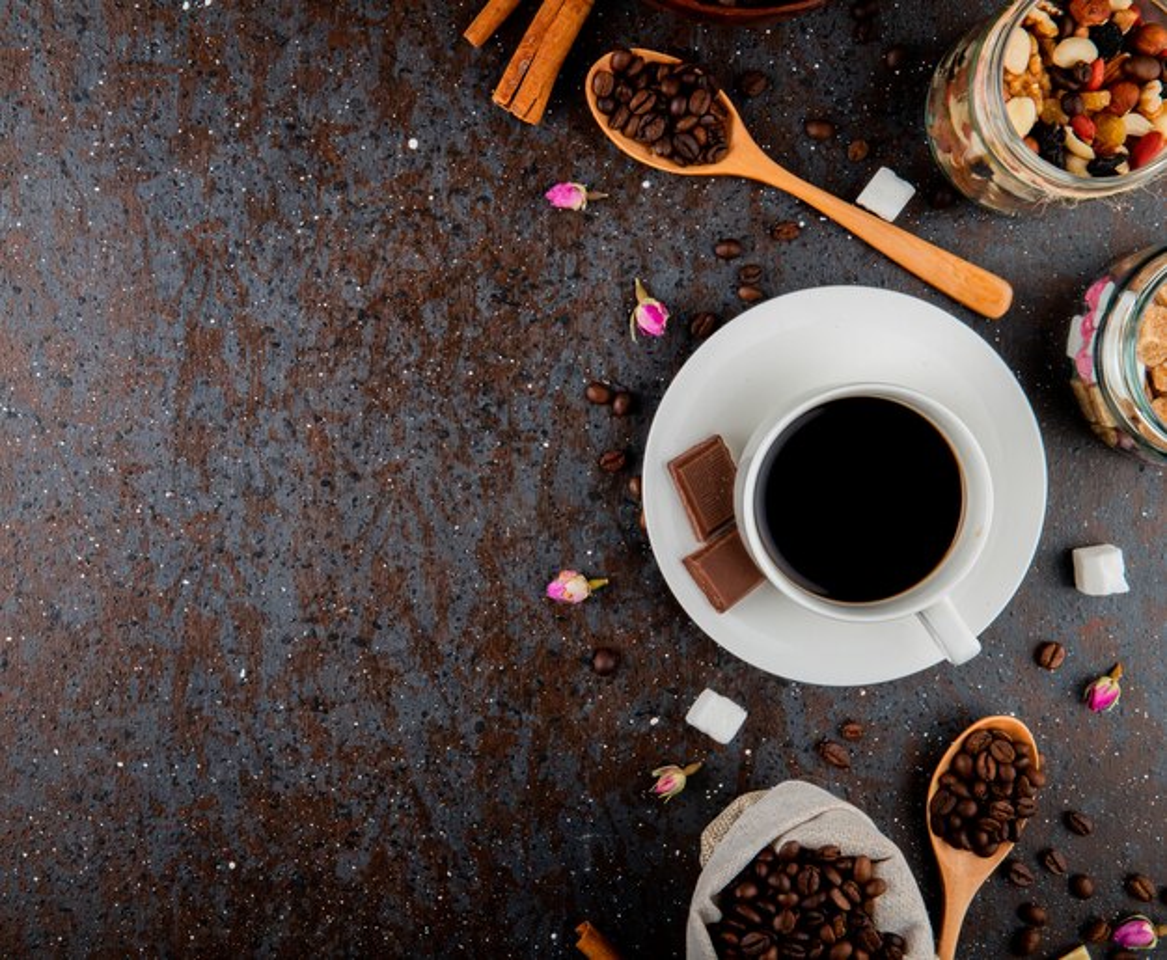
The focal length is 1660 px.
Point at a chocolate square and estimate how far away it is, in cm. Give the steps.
Location: (705, 485)
Edges: (703, 440), (707, 539)
Size in pixels = √((707 − 703)² + (539 − 440)²) = 99 px
Real size ≈ 3.6 cm
Depth = focal length × real size ÷ size in pixels = 1660 × 3.6 ÷ 99 = 60.4 cm
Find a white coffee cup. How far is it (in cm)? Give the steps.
Location: (925, 589)
Edges: (761, 425), (977, 642)
Size in pixels = √((977 − 761)² + (642 − 425)²) = 306 px
Real size ≈ 10.4 cm
Depth = focal length × real size ÷ size in pixels = 1660 × 10.4 ÷ 306 = 56.4 cm
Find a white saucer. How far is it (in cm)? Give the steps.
Location: (796, 370)
Edges: (815, 683), (867, 288)
Size in pixels = √((867 − 815)² + (683 − 288)²) = 398 px
Real size ≈ 14.6 cm
Depth = focal length × real size ÷ size in pixels = 1660 × 14.6 ÷ 398 = 60.9 cm
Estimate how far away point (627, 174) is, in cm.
66.0
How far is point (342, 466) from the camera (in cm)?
67.3
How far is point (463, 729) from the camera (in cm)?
67.7
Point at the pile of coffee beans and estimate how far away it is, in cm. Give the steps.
Location: (664, 109)
Edges: (597, 71), (727, 146)
Size in pixels = √((727 − 597)² + (146 − 71)²) = 150 px
Real size ≈ 5.8 cm
Depth = focal length × real size ÷ size in pixels = 1660 × 5.8 ÷ 150 = 64.2 cm
